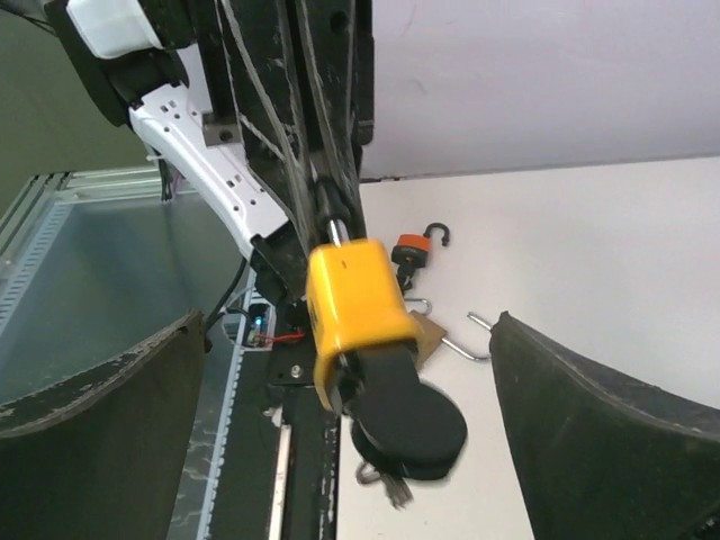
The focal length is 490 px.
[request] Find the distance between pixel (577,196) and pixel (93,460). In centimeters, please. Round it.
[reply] 72
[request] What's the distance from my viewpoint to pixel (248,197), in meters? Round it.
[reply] 0.49
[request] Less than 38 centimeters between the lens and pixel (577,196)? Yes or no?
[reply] no
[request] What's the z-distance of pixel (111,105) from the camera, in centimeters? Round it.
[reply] 49
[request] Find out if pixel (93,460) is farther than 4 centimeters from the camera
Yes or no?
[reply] yes
